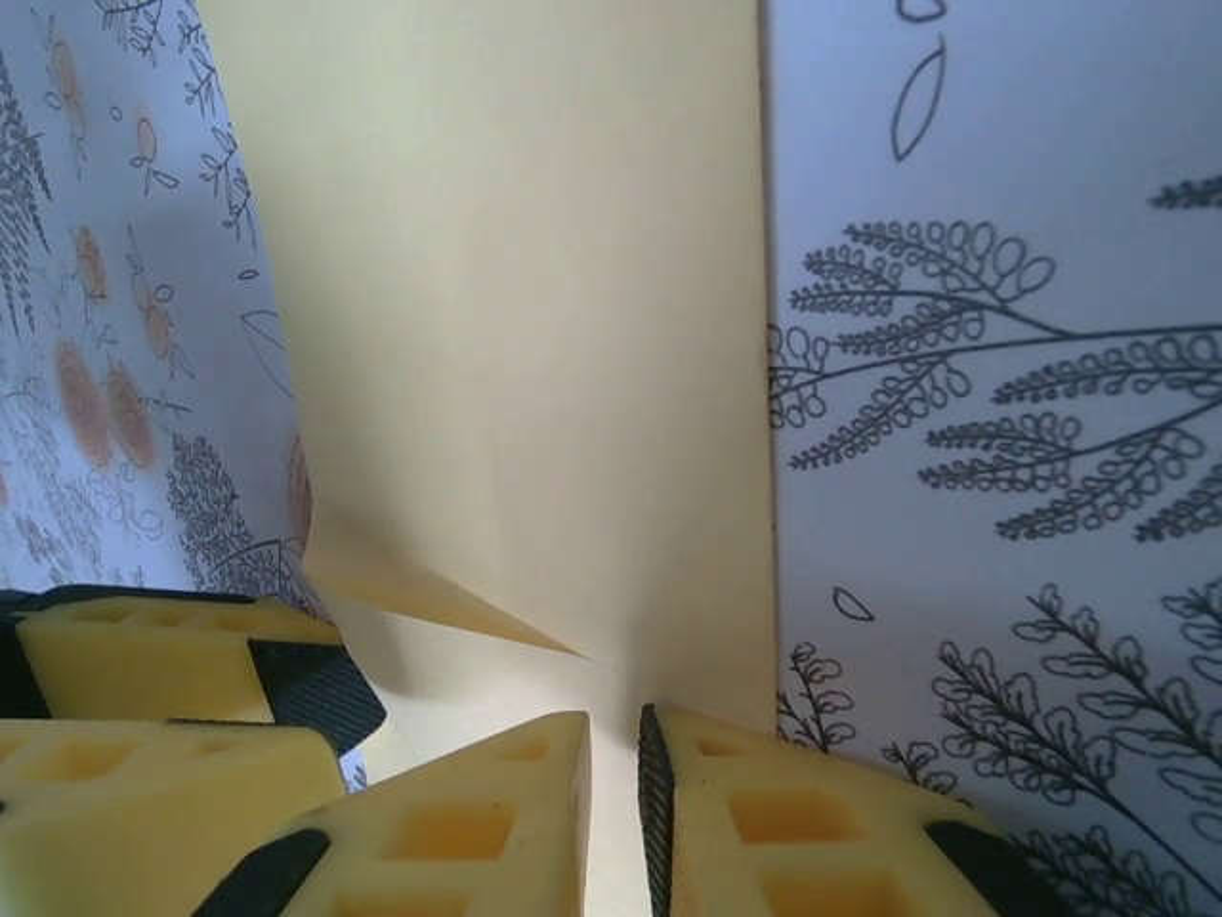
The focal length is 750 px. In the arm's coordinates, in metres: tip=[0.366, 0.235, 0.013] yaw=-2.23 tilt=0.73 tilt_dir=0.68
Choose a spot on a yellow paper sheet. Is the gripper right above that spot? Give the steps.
Yellow paper sheet: at (510, 191)
Going straight down, the gripper lands at: (638, 732)
Gap right in the picture ≈ -0.017 m
Gap up in the picture ≈ 0.066 m
Picture right, in the arm's axes = (cos(yaw), sin(yaw)) = (cos(-2.23), sin(-2.23)) = (-0.612, -0.790)
Picture up, in the arm's axes = (-sin(yaw), cos(yaw)) = (0.790, -0.612)
Move = gap right · picture right + gap up · picture up = -0.017 · (-0.612, -0.790) + 0.066 · (0.790, -0.612) = (0.063, -0.027) m
Goal = tip + move = (0.366, 0.235) + (0.063, -0.027) = (0.429, 0.208) m
Distance to move = √(0.063² + (-0.027)²) = 0.069 m
Lined up (within 0.02 m)? 0.069 ≥ 0.02, so no
